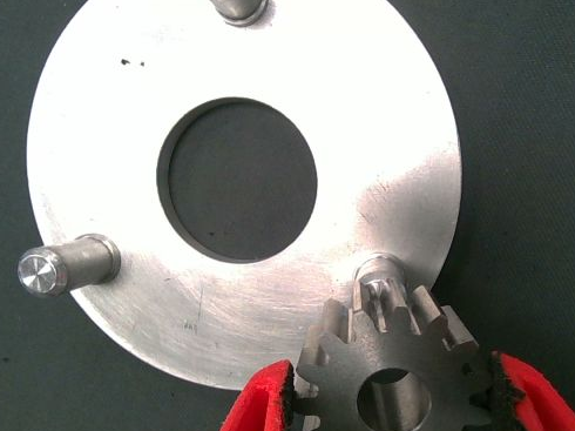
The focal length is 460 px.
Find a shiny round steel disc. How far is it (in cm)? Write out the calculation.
Pixel: (148, 53)
Endpoints: (29, 183), (459, 183)
Apparent span = 459 − 29 = 430 px
Real span ≈ 13.2 cm
Distance = focal length × real span ÷ apparent span = 460 × 13.2 ÷ 430 = 14.1 cm
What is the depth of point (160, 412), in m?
0.158
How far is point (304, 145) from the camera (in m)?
0.139
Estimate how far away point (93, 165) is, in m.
0.137
